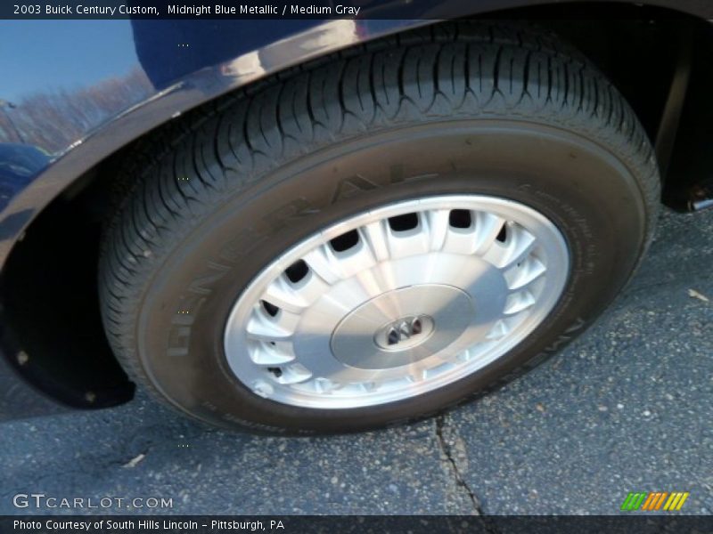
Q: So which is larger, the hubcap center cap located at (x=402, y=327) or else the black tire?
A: The black tire.
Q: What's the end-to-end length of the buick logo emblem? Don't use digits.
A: Seven centimetres.
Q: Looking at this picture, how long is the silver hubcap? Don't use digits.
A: Forty-one centimetres.
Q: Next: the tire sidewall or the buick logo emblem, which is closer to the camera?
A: The tire sidewall.
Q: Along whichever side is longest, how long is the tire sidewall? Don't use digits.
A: Fifty-five centimetres.
